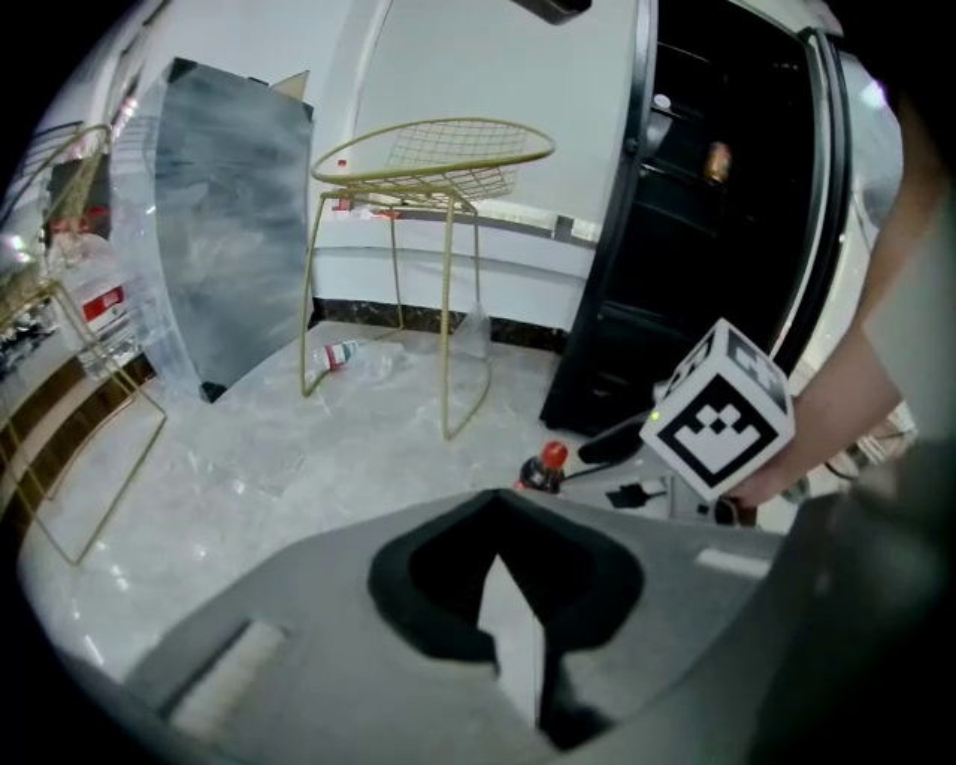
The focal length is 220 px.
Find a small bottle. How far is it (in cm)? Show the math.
Location: (542, 474)
Opposite edges: (524, 462), (562, 468)
Size in pixels = √((562 - 524)² + (468 - 462)²) = 38 px
True size ≈ 4.9 cm
Depth = focal length · true size / size in pixels = 220 · 4.9 / 38 = 28.4 cm
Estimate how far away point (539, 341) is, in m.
0.868
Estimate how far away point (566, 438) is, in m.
0.501
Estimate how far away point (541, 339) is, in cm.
86.5
